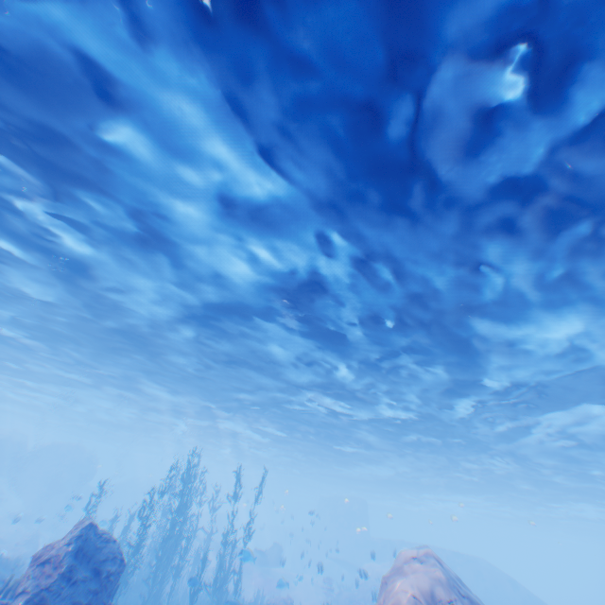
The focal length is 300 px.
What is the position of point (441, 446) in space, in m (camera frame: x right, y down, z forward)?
(11.34, 11.72, 24.59)

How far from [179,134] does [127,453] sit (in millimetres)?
76630

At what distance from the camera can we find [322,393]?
775 inches

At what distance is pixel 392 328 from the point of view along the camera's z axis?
12.6m

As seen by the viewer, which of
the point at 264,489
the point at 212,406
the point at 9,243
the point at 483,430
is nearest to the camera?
the point at 9,243

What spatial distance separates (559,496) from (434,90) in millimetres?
43263

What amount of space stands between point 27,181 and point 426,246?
12.6 meters

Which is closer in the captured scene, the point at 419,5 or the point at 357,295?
the point at 419,5

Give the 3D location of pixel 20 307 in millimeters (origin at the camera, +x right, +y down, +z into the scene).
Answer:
(-15727, 290, 16859)

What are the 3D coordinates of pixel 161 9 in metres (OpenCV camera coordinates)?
(-2.66, -5.51, 5.70)

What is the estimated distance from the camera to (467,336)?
1222 cm

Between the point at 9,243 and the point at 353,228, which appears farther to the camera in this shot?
the point at 9,243

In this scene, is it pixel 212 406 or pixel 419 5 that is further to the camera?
pixel 212 406

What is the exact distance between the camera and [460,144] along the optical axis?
21.9ft

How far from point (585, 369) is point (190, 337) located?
721 inches

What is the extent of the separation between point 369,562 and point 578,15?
4352 cm

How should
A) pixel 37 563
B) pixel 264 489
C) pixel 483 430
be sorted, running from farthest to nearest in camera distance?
1. pixel 264 489
2. pixel 483 430
3. pixel 37 563

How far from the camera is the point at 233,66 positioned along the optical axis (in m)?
6.23

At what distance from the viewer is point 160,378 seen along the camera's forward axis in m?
22.6

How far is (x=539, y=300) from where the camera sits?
10.0 m

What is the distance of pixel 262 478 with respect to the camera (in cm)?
1927

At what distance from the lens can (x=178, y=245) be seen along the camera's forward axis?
10750mm

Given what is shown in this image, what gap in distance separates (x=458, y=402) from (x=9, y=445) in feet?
152
